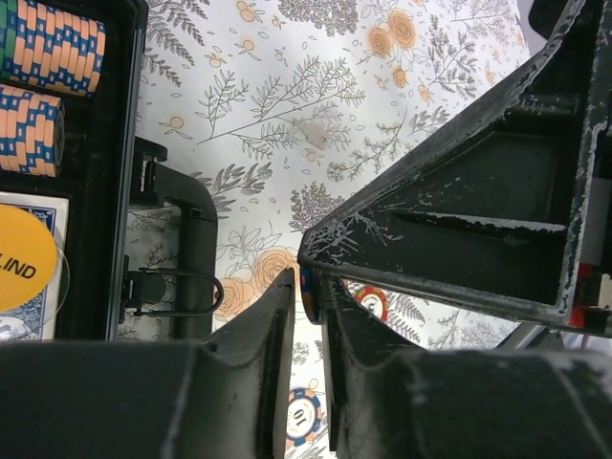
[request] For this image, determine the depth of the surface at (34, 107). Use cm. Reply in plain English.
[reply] The camera is separated from the surface at (34, 107) by 16.9 cm.
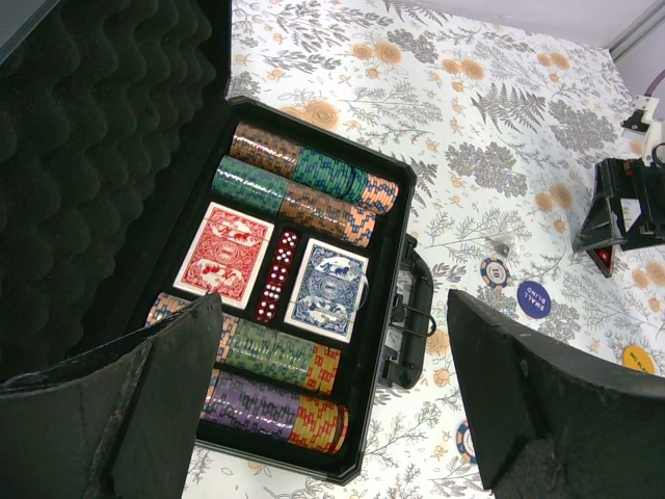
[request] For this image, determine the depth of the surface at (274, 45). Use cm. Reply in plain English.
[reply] The camera is separated from the surface at (274, 45) by 52.7 cm.
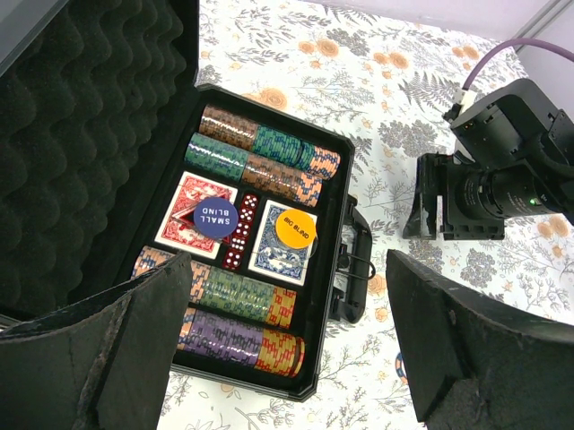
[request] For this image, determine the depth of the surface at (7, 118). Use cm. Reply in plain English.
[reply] The camera is separated from the surface at (7, 118) by 16.7 cm.
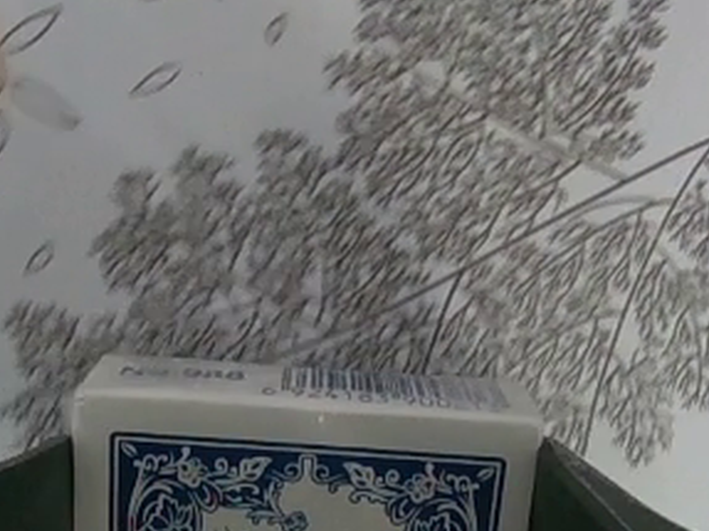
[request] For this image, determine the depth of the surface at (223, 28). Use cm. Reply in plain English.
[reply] The camera is separated from the surface at (223, 28) by 14.8 cm.
